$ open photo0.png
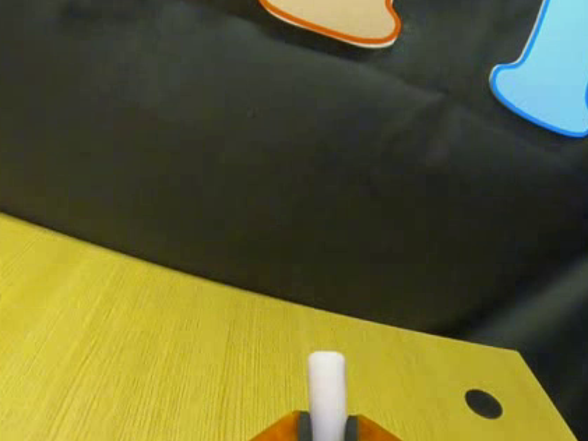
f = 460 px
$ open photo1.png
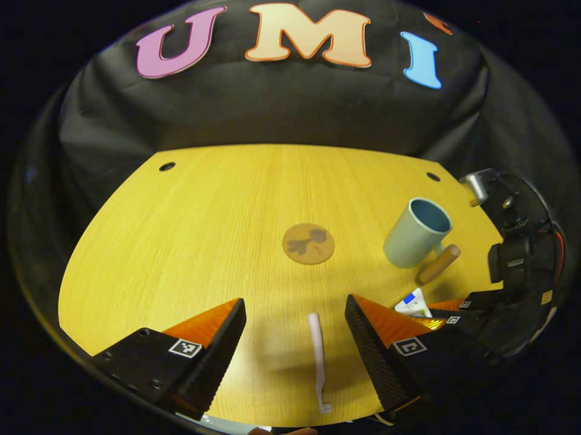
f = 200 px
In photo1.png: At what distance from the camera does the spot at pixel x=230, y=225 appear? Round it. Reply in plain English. The spot at pixel x=230, y=225 is at a depth of 31 cm.
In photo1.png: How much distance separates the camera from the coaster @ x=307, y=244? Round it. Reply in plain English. The depth at the coaster @ x=307, y=244 is 28 cm.
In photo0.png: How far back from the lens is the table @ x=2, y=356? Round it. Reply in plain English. The table @ x=2, y=356 sits 33 cm from the camera.
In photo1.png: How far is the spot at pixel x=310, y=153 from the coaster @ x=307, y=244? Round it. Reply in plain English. The actual distance between the spot at pixel x=310, y=153 and the coaster @ x=307, y=244 is close to 36 cm.
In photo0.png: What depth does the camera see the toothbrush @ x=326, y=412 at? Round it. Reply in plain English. Measured from the camera, the toothbrush @ x=326, y=412 is 13 cm away.
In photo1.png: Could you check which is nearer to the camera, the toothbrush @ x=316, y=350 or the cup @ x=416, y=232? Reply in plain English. Checking the toothbrush @ x=316, y=350 against the cup @ x=416, y=232, the one with less depth is the toothbrush.
